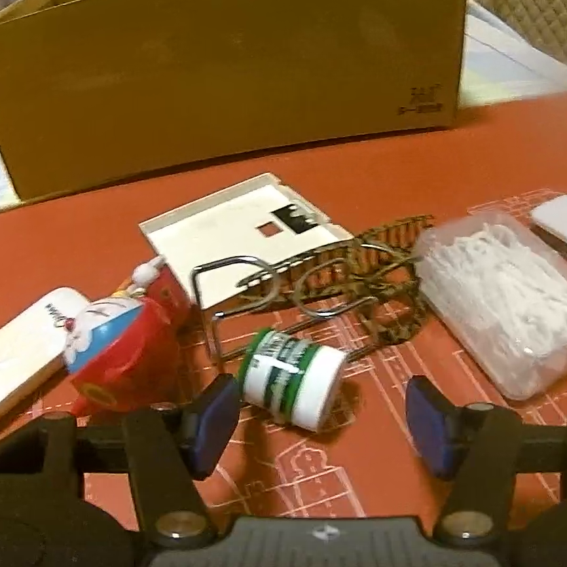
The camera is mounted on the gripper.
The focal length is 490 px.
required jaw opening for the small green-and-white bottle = 1.4 inches
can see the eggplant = No
